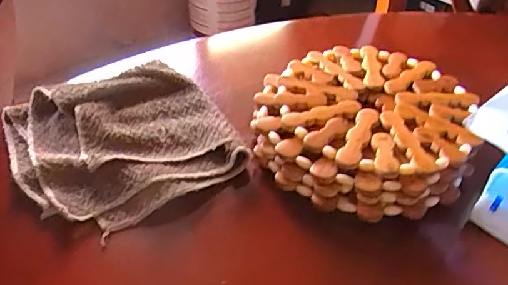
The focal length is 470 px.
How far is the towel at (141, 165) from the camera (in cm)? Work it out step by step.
Edge pixels: (21, 190), (205, 93)
True size ≈ 16.1 cm
Size in the image = √((205 − 21)² + (190 − 93)²) = 208 px
Depth = focal length × true size ÷ size in the image = 470 × 16.1 ÷ 208 = 36.4 cm
